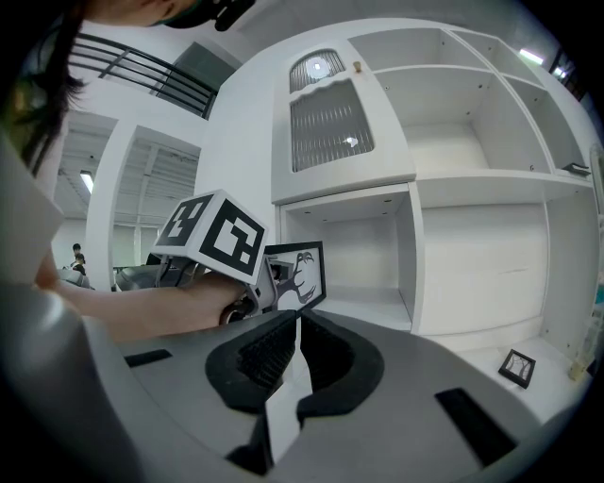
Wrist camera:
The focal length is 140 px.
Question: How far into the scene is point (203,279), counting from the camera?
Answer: Approx. 12.2 cm.

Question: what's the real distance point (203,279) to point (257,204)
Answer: Approx. 65.9 cm.

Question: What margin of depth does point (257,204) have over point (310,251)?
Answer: Approx. 39.6 cm.

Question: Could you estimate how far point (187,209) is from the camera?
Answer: Approx. 10.2 cm.

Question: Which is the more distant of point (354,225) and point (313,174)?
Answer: Point (354,225).

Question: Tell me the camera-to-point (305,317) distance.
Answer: Approx. 9.5 cm.

